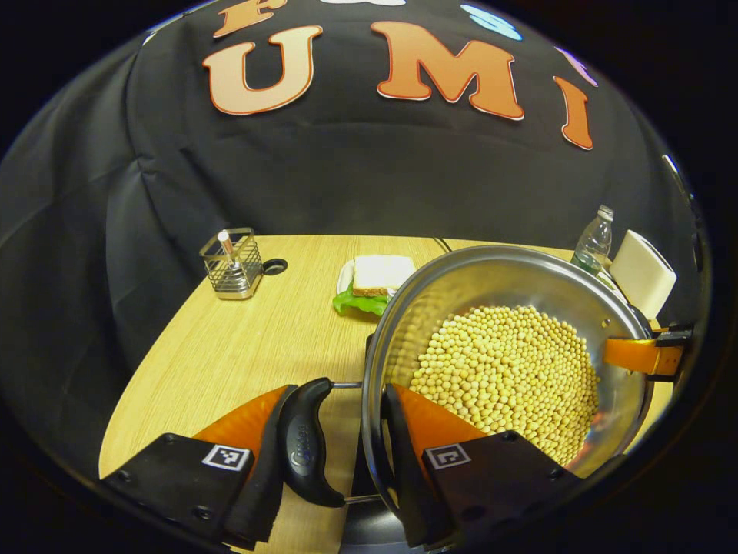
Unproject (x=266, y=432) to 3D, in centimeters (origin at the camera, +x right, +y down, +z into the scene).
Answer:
(-4.1, 7.5, 7.8)

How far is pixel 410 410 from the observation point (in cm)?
10.4

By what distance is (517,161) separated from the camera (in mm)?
362

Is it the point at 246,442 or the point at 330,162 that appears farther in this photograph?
the point at 330,162

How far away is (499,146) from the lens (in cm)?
35.1

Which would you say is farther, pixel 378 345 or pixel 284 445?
pixel 378 345

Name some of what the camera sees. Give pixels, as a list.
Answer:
- pot (504, 362)

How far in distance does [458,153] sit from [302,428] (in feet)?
1.557

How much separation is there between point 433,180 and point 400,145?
0.094 m

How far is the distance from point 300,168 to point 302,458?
46.3 centimetres

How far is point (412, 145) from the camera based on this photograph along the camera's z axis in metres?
0.368

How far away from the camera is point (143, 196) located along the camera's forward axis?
39.1 centimetres

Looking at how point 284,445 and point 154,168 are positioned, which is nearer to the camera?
point 284,445

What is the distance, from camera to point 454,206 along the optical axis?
43.7 centimetres

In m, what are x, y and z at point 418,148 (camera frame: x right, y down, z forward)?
(0.095, -0.252, 0.371)

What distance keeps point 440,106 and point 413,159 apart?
0.426 ft

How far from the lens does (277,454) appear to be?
0.068 metres

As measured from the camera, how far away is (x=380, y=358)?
0.414ft
